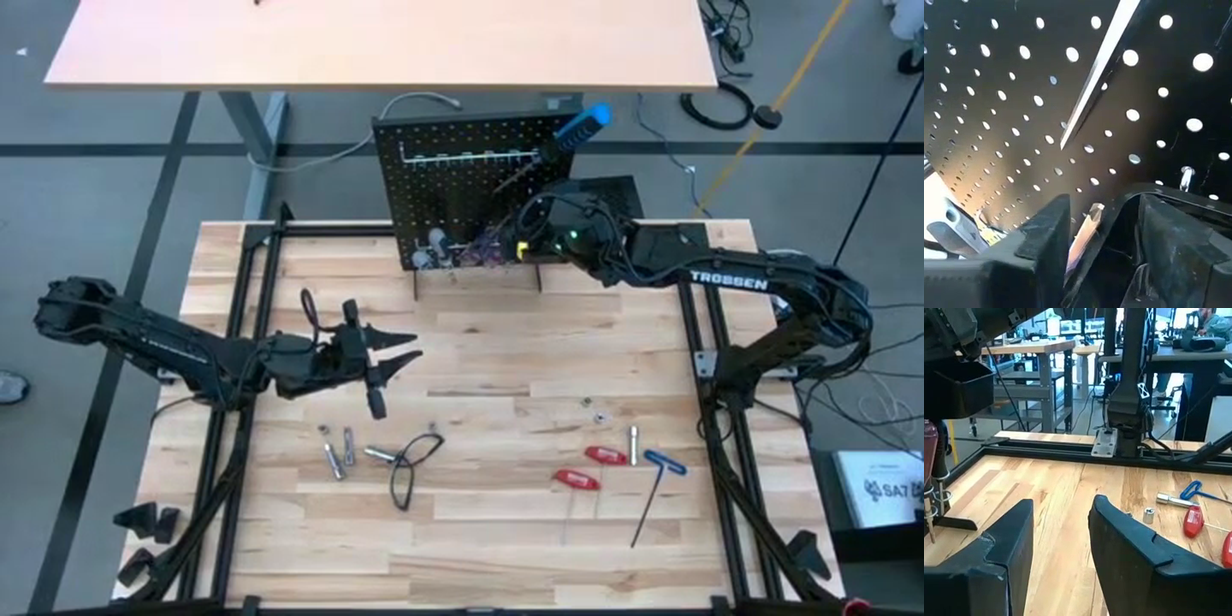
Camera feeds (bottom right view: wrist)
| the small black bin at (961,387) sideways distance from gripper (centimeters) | left 9.2 |
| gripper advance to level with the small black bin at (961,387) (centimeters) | 20.5 |
